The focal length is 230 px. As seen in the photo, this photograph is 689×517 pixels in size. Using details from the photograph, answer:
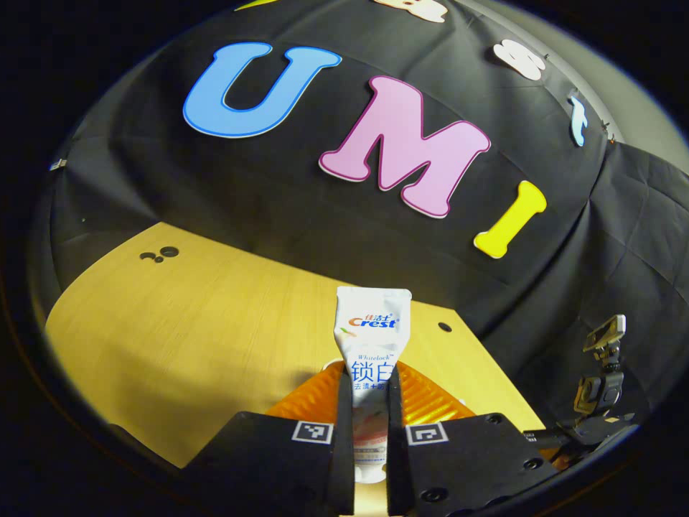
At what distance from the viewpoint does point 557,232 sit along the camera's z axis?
585 millimetres

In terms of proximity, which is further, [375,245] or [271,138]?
[375,245]

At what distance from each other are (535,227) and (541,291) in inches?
12.50

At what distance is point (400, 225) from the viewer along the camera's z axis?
58.1 cm

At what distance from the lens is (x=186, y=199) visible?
500 mm

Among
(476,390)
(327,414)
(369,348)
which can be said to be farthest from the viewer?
(476,390)

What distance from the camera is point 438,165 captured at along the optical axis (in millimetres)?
488

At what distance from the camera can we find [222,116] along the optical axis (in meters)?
0.377

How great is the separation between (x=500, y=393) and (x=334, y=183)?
75.5cm

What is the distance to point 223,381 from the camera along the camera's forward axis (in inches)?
10.24

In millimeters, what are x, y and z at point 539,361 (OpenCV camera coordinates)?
(763, 473, 578)

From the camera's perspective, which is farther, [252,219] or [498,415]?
[252,219]

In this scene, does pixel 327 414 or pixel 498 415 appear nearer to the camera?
pixel 498 415

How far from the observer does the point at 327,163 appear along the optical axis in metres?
0.483

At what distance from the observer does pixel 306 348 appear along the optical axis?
0.398 m

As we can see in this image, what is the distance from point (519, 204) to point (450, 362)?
0.569m

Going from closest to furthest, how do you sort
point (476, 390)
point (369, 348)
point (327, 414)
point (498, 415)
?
point (498, 415)
point (327, 414)
point (369, 348)
point (476, 390)

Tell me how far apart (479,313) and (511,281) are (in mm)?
206

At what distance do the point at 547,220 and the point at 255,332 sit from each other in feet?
3.090

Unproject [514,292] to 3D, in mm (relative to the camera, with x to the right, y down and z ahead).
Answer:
(700, 159, 751)

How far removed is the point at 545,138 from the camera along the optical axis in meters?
0.397

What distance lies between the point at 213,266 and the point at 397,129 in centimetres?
56.0

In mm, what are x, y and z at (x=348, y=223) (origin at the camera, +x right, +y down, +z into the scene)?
(9, -100, 577)
